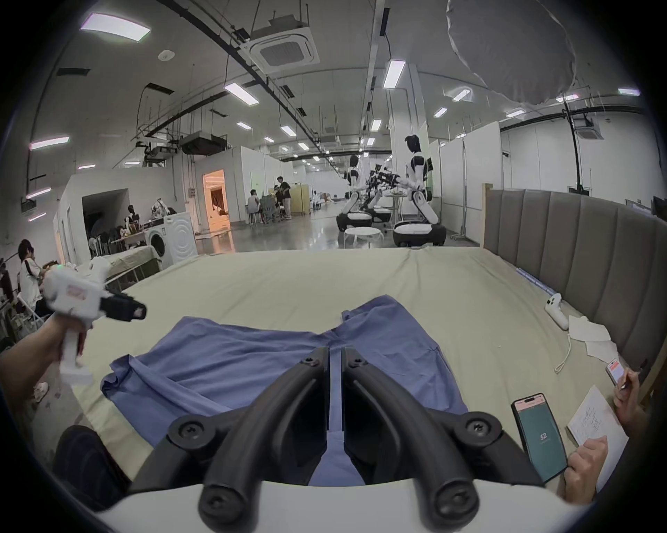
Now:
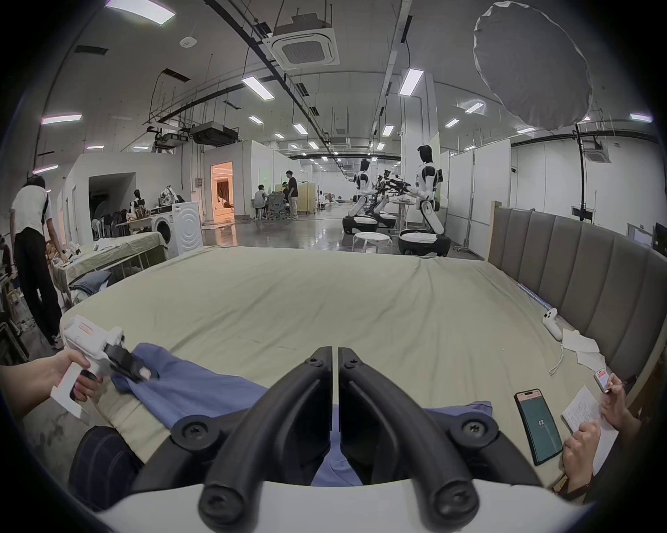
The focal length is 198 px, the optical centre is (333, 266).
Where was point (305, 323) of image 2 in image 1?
[276, 326]
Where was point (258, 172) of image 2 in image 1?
[250, 177]
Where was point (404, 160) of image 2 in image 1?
[394, 153]
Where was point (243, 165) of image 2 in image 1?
[234, 171]
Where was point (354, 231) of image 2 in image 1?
[348, 228]
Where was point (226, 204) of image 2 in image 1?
[221, 212]
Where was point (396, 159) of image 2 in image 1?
[388, 152]
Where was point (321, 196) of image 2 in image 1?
[316, 196]
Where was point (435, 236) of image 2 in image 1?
[429, 226]
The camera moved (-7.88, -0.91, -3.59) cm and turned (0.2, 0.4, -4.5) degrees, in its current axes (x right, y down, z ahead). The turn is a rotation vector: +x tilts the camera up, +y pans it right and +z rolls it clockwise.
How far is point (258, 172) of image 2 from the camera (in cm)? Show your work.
Match in image 1: (250, 177)
Lens distortion: too large to triangulate
Estimated depth ≈ 684.5 cm
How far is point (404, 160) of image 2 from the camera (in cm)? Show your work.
Match in image 1: (394, 153)
Lens distortion: too large to triangulate
Estimated depth ≈ 531.4 cm
